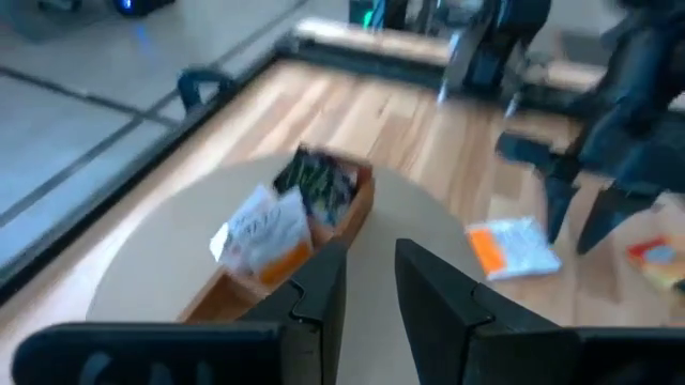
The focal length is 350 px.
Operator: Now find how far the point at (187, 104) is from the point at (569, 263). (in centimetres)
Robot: Roughly 57.1 centimetres.
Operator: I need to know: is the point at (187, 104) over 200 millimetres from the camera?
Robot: Yes.
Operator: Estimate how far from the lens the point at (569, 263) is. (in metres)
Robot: 0.357 metres, roughly.
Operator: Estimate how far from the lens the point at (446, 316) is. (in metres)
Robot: 0.068 metres, roughly.
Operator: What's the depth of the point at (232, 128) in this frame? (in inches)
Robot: It's 20.3 inches away.
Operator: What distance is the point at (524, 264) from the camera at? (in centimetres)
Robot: The depth is 35.3 centimetres.
